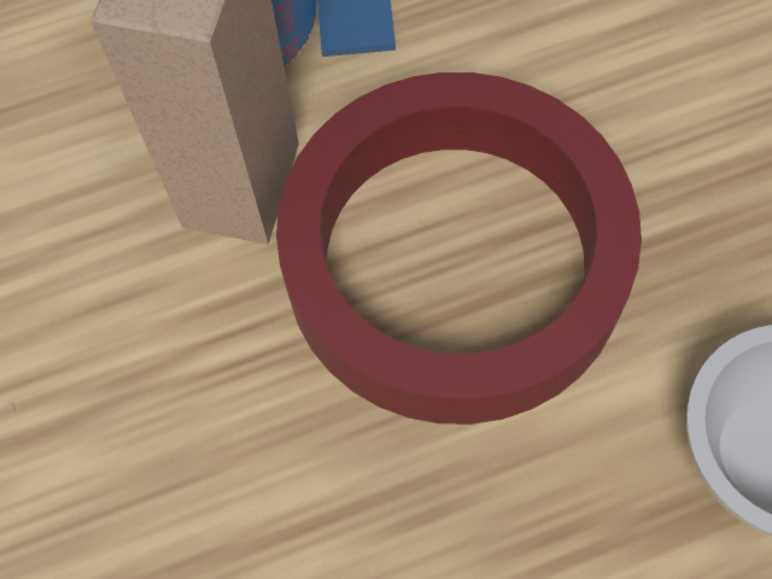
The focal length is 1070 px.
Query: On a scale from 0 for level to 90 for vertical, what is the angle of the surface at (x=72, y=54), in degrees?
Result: 0°
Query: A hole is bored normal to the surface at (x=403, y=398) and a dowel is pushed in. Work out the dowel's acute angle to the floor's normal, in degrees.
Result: 90°
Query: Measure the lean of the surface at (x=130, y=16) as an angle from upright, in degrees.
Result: 89°
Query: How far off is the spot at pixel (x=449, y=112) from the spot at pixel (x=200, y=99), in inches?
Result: 3.4 in
